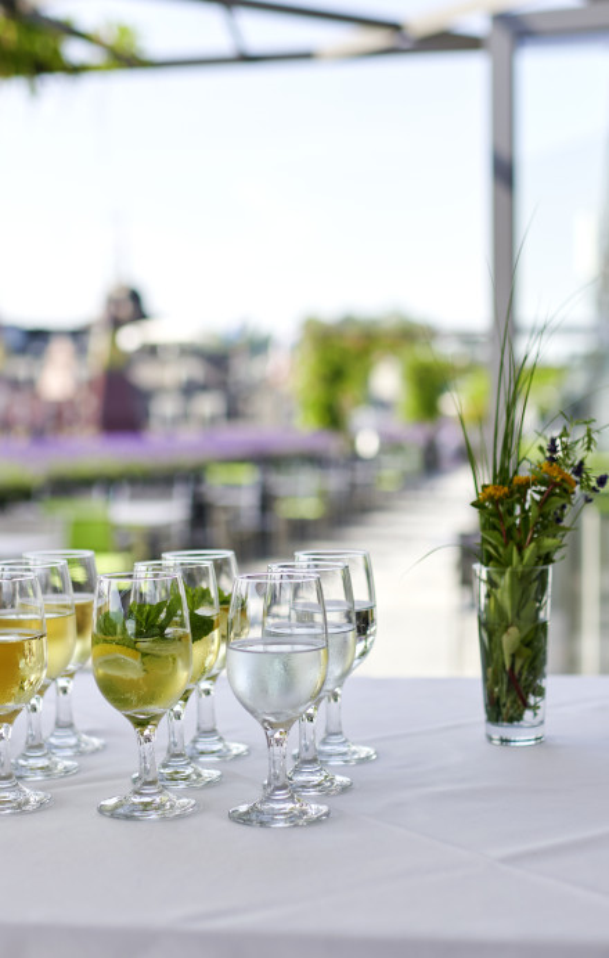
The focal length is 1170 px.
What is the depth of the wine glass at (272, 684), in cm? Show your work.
Endpoints: (275, 574), (277, 827)
Real span ≈ 24.4 cm
Apparent span = √((277 − 275)² + (827 − 574)²) = 253 px
Depth = focal length × real span / apparent span = 1170 × 24.4 / 253 = 112.8 cm
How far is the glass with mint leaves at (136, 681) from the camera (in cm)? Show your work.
Endpoints: (137, 571), (144, 820)
Real span ≈ 24.2 cm
Apparent span = √((144 − 137)² + (820 − 571)²) = 249 px
Depth = focal length × real span / apparent span = 1170 × 24.2 / 249 = 113.7 cm
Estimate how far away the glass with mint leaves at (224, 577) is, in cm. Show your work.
Endpoints: (198, 549), (229, 761)
Real span ≈ 26.1 cm
Apparent span = √((229 − 198)² + (761 − 549)²) = 214 px
Depth = focal length × real span / apparent span = 1170 × 26.1 / 214 = 142.7 cm
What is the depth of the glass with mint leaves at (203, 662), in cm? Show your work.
Endpoints: (174, 561), (200, 788)
Real span ≈ 25.3 cm
Apparent span = √((200 − 174)² + (788 − 561)²) = 228 px
Depth = focal length × real span / apparent span = 1170 × 25.3 / 228 = 129.8 cm
